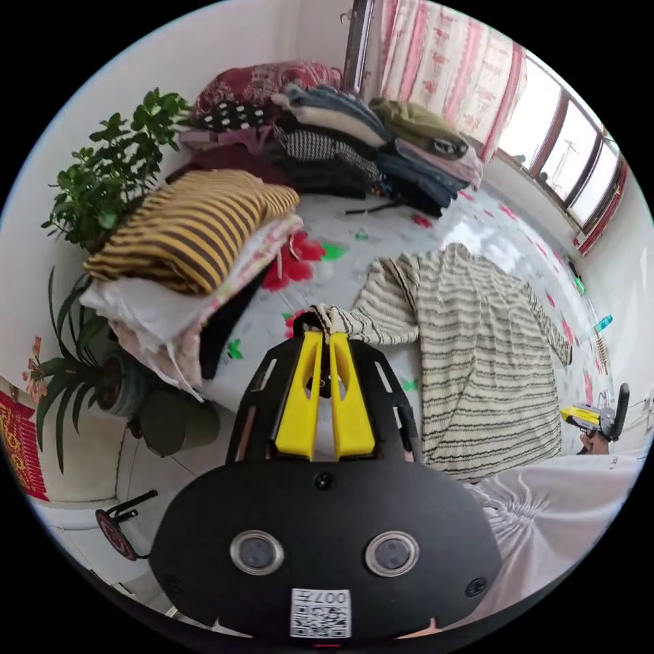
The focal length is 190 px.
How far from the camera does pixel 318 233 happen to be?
1.706 feet

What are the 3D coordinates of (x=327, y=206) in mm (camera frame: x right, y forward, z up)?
(-9, 593, 446)

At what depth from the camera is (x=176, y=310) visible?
7.81 inches

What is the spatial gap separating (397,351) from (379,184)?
71.1cm

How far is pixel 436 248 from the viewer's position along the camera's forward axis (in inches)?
22.20

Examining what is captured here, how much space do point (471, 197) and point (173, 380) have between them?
174.4 cm

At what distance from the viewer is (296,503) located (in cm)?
4.0

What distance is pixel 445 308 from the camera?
42.1cm

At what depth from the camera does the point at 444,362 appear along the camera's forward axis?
15.13 inches

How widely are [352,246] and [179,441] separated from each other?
111.4 centimetres

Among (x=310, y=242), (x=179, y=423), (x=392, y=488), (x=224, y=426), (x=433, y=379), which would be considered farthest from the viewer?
(x=224, y=426)

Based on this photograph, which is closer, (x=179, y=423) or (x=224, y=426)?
(x=179, y=423)

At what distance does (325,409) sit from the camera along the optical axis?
31.5 centimetres

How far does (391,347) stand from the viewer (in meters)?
0.389

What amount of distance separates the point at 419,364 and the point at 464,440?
198 mm

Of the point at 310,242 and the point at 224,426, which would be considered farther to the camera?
the point at 224,426

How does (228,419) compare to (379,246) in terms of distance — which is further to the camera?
(228,419)

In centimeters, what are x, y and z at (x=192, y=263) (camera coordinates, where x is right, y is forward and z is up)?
(-15.1, 17.0, 7.5)

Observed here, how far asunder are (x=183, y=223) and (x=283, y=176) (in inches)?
20.40

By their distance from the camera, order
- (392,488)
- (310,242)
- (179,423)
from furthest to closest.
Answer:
(179,423) > (310,242) > (392,488)

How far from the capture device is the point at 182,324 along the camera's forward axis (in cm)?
21.0

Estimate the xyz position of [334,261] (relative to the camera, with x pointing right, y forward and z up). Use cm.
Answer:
(1.2, 47.8, 18.4)

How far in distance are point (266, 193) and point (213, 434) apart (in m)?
1.291
